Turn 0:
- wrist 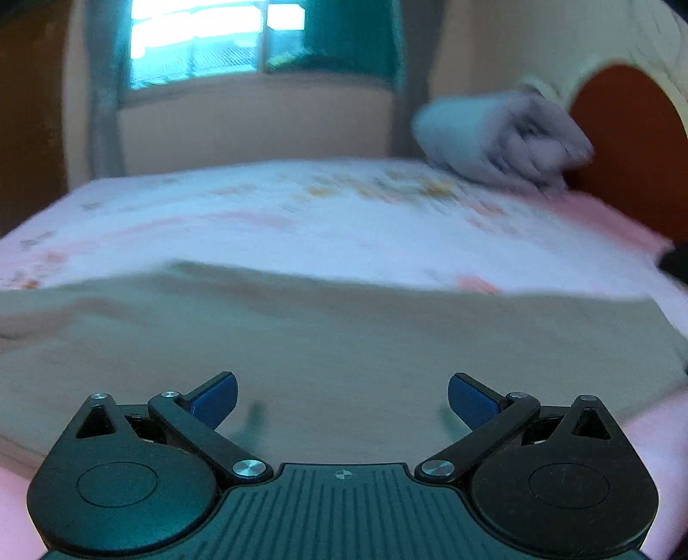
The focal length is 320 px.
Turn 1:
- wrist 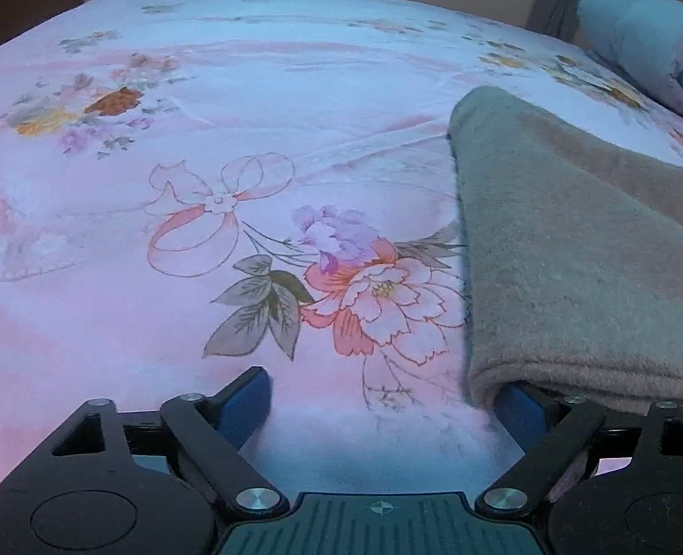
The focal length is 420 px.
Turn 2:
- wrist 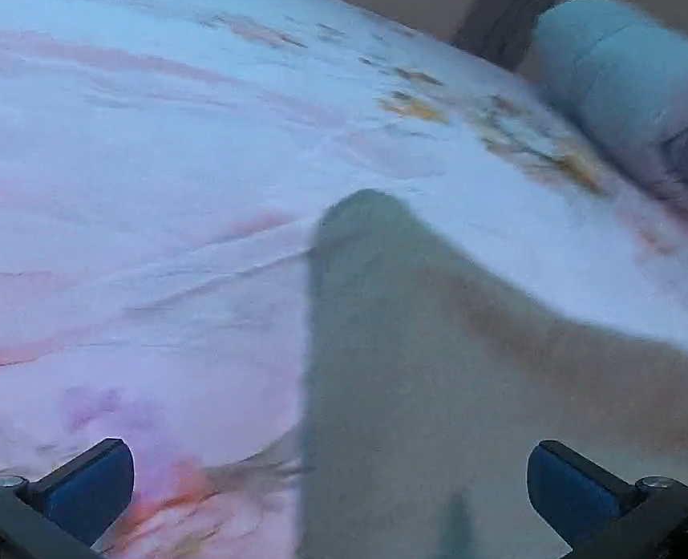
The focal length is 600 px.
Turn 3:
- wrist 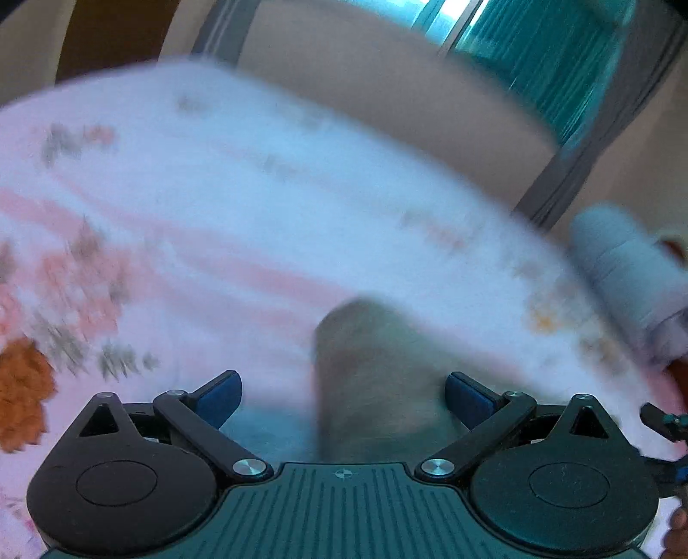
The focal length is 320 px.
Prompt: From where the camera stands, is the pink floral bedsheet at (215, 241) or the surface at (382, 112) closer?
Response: The pink floral bedsheet at (215, 241)

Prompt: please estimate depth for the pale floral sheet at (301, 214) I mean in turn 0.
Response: 51.9cm

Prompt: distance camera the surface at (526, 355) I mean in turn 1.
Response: 12.4cm

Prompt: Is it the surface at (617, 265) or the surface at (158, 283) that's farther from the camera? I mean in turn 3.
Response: The surface at (617, 265)

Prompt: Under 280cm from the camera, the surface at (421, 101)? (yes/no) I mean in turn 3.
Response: Yes

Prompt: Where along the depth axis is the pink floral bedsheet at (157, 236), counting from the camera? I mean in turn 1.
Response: 20.4cm

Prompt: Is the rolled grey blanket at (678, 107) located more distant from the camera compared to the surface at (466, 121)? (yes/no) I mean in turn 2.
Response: Yes

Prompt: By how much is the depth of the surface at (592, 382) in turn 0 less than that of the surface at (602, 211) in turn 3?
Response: 64.7cm

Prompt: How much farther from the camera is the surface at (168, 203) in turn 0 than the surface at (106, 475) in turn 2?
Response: 49.1cm

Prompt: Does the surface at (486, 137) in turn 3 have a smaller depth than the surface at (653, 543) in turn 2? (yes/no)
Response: No

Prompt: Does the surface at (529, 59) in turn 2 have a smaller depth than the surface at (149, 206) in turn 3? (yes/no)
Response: No

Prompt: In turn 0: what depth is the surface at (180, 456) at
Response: 6.1cm

